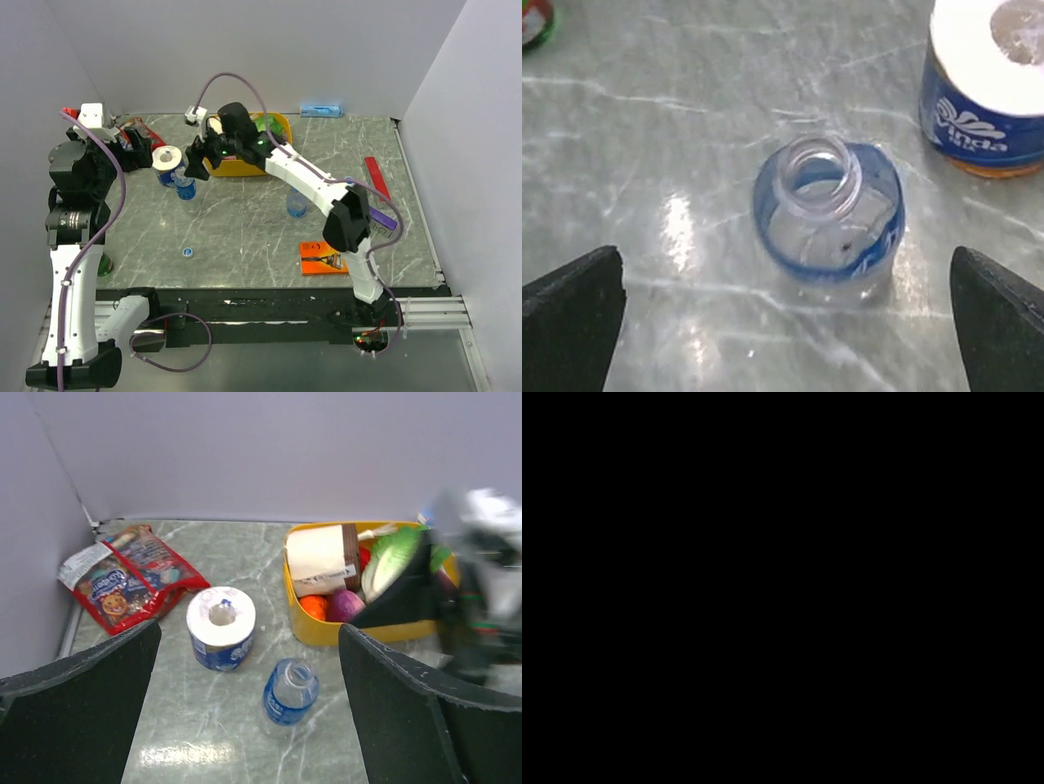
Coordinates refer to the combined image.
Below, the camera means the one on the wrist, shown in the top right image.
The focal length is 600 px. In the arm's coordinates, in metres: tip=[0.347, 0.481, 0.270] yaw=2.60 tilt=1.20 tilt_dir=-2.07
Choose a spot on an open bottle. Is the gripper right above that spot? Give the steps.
Open bottle: pixel (828, 207)
Going straight down, the gripper lands at: (844, 343)
Offset right in the picture ≈ 0.006 m, ignoring height (the point only appears left of the landing spot because of the viewpoint)
Offset up in the picture ≈ 0.033 m
Picture right, in the arm's axes = (cos(yaw), sin(yaw)) = (cos(2.60), sin(2.60)) = (-0.857, 0.516)
Picture up, in the arm's axes = (-sin(yaw), cos(yaw)) = (-0.516, -0.857)
Move = offset right × picture right + offset up × picture up = 0.006 × (-0.857, 0.516) + 0.033 × (-0.516, -0.857) = (-0.022, -0.025) m
New position = tip + move = (0.347, 0.481) + (-0.022, -0.025) = (0.325, 0.456) m
Distance to move = √((-0.022)² + (-0.025)²) = 0.033 m
Lined up (within 0.02 m)? 0.033 ≥ 0.02, so no
